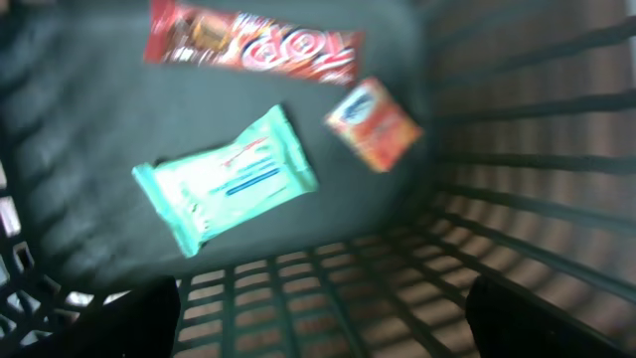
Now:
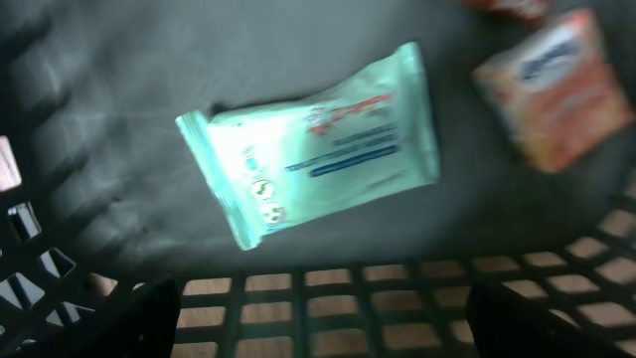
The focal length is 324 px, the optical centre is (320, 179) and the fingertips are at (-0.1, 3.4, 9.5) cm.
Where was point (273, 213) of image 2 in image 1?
[205, 223]
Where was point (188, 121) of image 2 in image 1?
[140, 170]
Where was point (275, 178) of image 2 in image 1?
[203, 199]
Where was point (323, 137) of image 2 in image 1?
[230, 168]
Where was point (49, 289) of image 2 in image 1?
[44, 302]
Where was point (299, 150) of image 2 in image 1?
[216, 179]
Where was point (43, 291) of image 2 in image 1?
[39, 303]
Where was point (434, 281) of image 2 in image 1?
[325, 255]
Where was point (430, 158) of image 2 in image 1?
[306, 174]
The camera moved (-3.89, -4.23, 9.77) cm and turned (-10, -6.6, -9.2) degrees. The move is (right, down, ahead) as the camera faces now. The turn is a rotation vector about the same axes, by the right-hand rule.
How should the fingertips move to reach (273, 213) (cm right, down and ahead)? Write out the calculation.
Match in image 1: (205, 223)
Lens distortion: small
Without the rotation = (205, 223) rotated by (10, 6.6, 9.2) degrees = (245, 151)
Shift in y = 151 − 213 = -62 px
Pixels from centre = 151 − 179 = -28 px
Depth = (focal length × move down − pixels from centre × move ahead) / shift = (324 × (-4.23) − (-28) × 9.77) / (-62) = (-1370.52 − (-273.56)) / (-62) = -1096.96 / (-62) = 17.7 cm
Right of the camera = (x − centre x) × depth / focal length = (273 − 320) × 17.7 / 324 = -2.6 cm
Down from the camera = (y − centre y) × depth / focal length = (213 − 179) × 17.7 / 324 = 1.9 cm
From the fingertips = (right, down, depth) − fingertips = (-2.6, 1.9, 17.7) − (-0.1, 3.4, 9.5) = (-2.5, -1.5, 8.2) cm
Would the fingertips close on that exact spot? no
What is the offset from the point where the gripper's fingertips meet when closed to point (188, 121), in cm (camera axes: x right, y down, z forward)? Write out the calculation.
Match in image 1: (140, 170)
Lens distortion: small
Without the rotation = (140, 170) rotated by (10, 6.6, 9.2) degrees = (190, 90)
Shift in y = 90 − 121 = -31 px
Pixels from centre = 90 − 179 = -89 px
Depth = (focal length × move down − pixels from centre × move ahead) / shift = (324 × (-4.23) − (-89) × 9.77) / (-31) = (-1370.52 − (-869.53)) / (-31) = -500.99 / (-31) = 16.2 cm
Right of the camera = (x − centre x) × depth / focal length = (188 − 320) × 16.2 / 324 = -6.6 cm
Down from the camera = (y − centre y) × depth / focal length = (121 − 179) × 16.2 / 324 = -2.9 cm
From the fingertips = (right, down, depth) − fingertips = (-6.6, -2.9, 16.2) − (-0.1, 3.4, 9.5) = (-6.5, -6.3, 6.7) cm
Would the fingertips close on that exact spot? no
